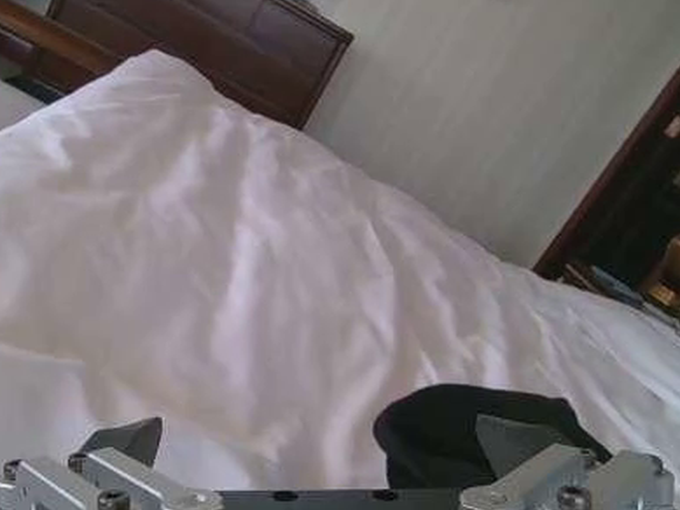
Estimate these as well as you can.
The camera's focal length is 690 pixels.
How far is it from the clothes at [455, 435] over to the spot at pixel [280, 378]? Measure in inches. Use a full sentence.
The direct distance between the clothes at [455, 435] and the spot at pixel [280, 378] works out to 5.9 in.
Which object, the spot at pixel [147, 201] or the clothes at [455, 435], has more distance to the camera? Use a full sentence.
Between the spot at pixel [147, 201] and the clothes at [455, 435], the one lying at greater depth is the spot at pixel [147, 201].
Camera distance of the spot at pixel [13, 156]? Measure in inches. Use a full sentence.
In camera coordinates, the spot at pixel [13, 156] has a depth of 21.7 in.
If you stretched a string from the spot at pixel [252, 28] straight to the spot at pixel [147, 201], how long would it be? Measure in inches. Use a full sentence.
Going straight from the spot at pixel [252, 28] to the spot at pixel [147, 201] covers 89.7 in.
